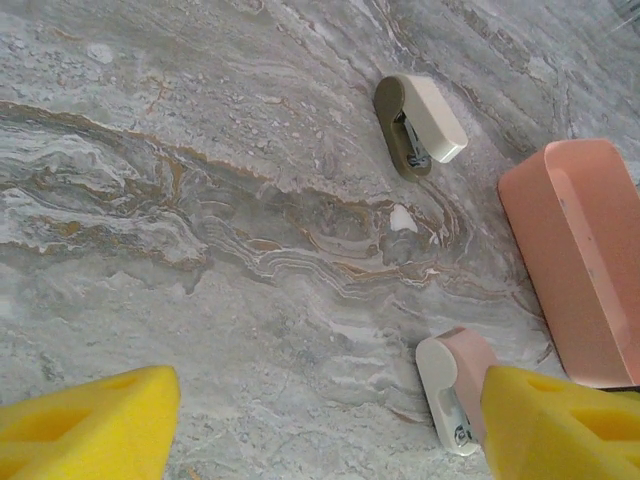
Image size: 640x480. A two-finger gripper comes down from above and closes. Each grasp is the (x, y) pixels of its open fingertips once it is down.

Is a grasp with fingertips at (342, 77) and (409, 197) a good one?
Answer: No

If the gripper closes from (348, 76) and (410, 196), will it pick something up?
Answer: No

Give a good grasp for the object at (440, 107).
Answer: [[373, 72], [432, 185]]

